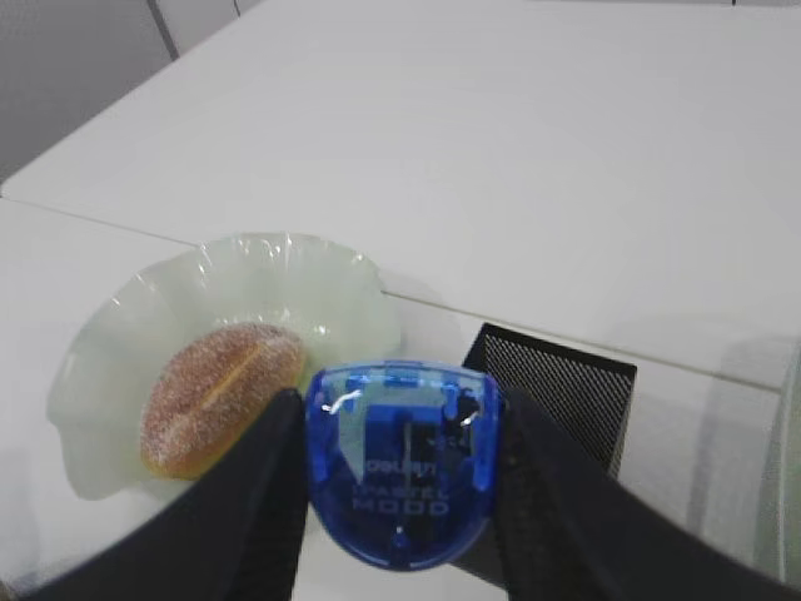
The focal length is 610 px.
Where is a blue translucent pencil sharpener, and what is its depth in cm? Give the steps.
Position in the image: (402, 432)
Endpoints: (403, 362), (403, 570)
Size in pixels = 570 - 362 = 208 px
Actual size ≈ 3.7 cm
Distance = focal length × actual size / size in pixels = 610 × 3.7 / 208 = 10.9 cm
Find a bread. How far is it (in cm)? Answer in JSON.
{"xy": [215, 387], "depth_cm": 35.5}
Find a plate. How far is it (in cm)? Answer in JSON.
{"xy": [307, 284], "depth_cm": 45.3}
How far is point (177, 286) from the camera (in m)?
0.452
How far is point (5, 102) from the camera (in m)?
1.005
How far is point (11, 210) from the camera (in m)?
0.667
